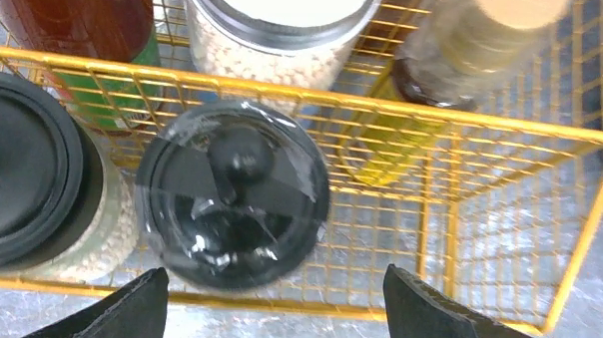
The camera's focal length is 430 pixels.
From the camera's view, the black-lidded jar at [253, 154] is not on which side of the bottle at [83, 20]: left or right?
left
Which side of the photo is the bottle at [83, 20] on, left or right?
left
